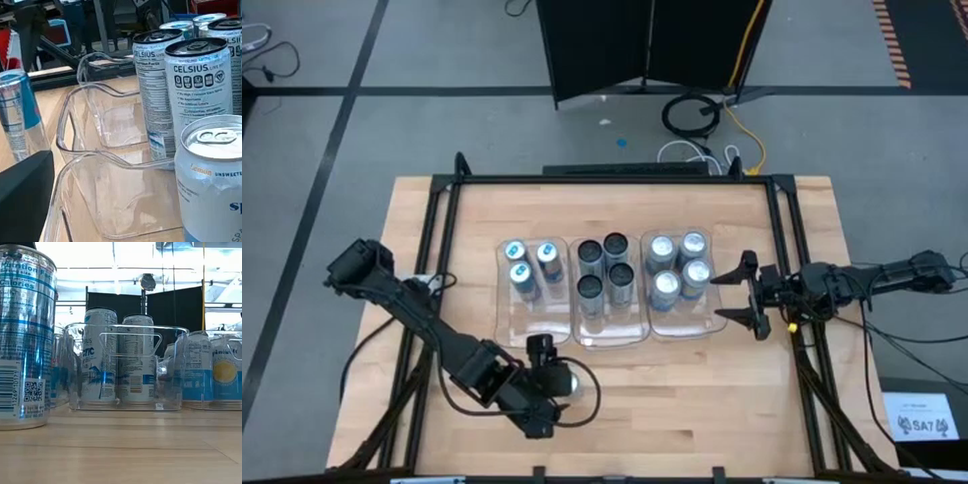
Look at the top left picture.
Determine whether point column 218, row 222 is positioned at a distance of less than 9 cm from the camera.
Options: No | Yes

No

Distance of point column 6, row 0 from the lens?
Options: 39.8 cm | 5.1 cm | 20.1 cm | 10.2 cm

39.8 cm

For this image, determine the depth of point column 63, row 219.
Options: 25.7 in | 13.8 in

13.8 in

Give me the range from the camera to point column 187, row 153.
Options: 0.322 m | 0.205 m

0.205 m

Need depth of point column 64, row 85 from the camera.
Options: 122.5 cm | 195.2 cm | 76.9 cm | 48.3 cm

76.9 cm

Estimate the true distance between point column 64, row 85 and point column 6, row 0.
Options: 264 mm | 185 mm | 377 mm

377 mm

